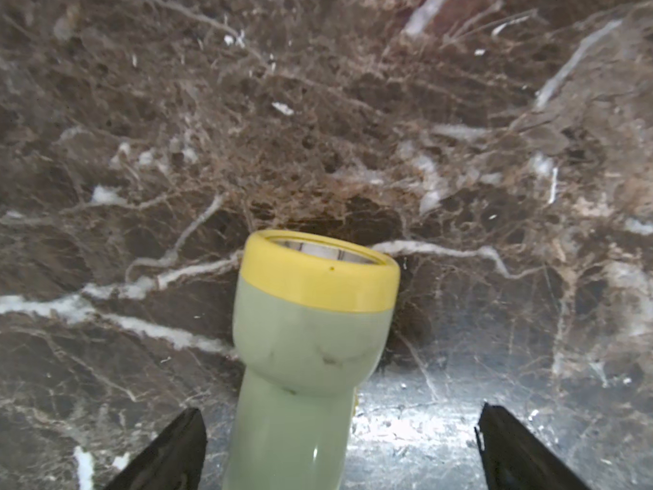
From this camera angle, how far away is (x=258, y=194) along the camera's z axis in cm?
11.7

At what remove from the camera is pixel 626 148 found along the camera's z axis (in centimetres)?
11.4

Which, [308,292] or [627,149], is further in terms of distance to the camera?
[627,149]

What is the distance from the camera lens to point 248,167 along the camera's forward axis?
0.380 feet

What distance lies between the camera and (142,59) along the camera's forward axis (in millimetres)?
113

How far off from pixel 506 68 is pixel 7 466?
0.23m

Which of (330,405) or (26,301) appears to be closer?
(330,405)

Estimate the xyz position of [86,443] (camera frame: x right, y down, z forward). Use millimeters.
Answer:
(-90, 70, 125)

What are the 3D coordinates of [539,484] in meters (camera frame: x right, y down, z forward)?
(0.046, 0.048, 0.067)

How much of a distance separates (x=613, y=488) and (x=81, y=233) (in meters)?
0.23

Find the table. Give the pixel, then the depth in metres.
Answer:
(86, 106), 0.115 metres

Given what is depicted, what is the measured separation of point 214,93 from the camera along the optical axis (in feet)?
0.37

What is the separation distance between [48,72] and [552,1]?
17.7cm

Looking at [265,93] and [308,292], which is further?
[265,93]

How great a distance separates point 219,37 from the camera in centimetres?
11.2

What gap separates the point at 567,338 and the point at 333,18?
0.14m

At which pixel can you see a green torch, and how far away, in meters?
(304, 355), 0.079 meters

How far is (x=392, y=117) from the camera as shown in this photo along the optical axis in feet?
0.37

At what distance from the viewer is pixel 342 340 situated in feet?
0.26
